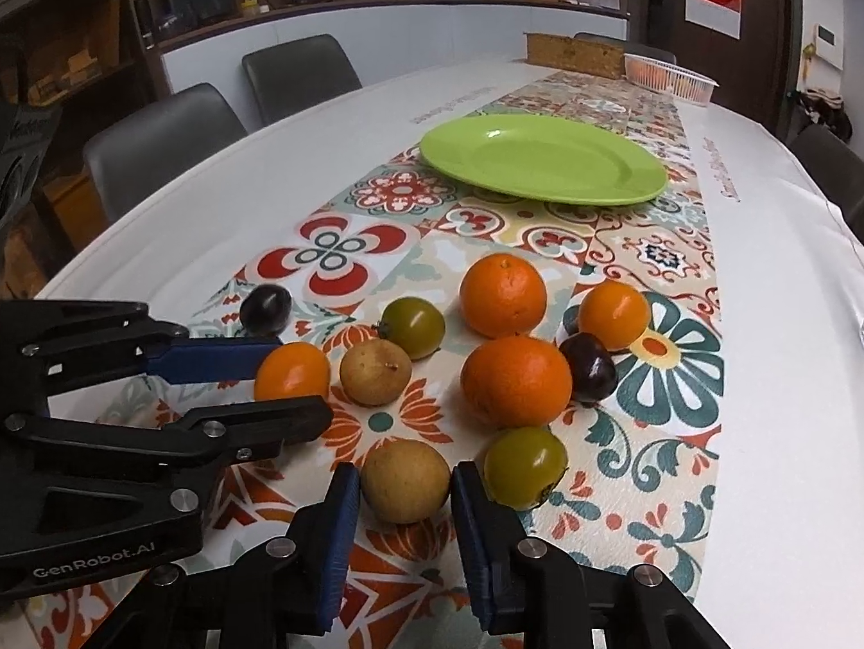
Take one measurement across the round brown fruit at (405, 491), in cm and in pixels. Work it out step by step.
Physical size ~ 2.6 cm
Edges: (405, 438), (405, 525)
Size in pixels = 525 - 438 = 87 px
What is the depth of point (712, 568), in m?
0.10
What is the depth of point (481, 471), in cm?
13.9
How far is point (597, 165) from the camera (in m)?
0.29
